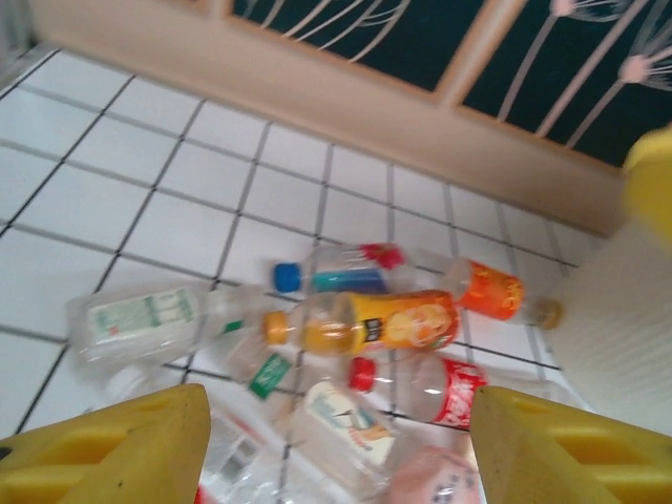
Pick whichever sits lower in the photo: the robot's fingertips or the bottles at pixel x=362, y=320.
The robot's fingertips
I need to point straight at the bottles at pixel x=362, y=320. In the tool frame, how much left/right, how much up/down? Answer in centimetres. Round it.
Right 2 centimetres, down 15 centimetres
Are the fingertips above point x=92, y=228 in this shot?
No
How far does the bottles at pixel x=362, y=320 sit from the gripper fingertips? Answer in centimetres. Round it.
Roughly 29 centimetres
